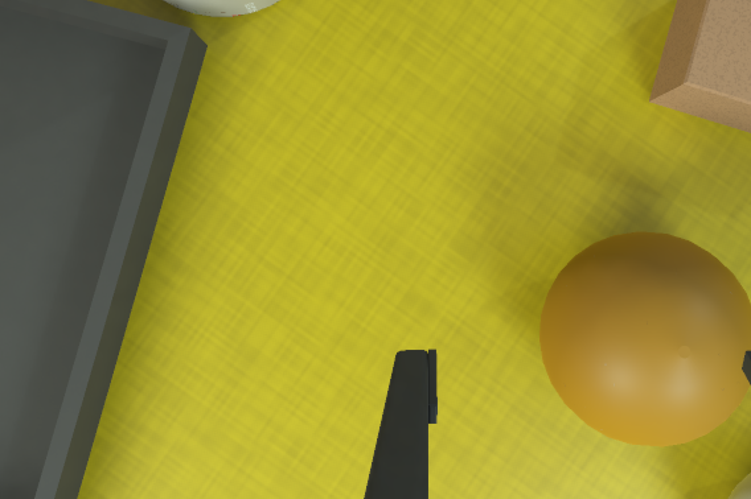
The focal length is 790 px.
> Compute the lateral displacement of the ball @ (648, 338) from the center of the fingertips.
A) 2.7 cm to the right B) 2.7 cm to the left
A) 2.7 cm to the right
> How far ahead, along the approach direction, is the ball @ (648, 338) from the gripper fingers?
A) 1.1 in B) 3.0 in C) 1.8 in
C) 1.8 in
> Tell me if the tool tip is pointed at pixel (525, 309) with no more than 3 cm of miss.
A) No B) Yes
A) No
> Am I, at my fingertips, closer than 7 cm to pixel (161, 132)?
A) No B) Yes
A) No
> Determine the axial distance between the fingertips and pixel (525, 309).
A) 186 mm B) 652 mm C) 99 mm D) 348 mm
C) 99 mm
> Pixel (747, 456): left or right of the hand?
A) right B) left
A) right
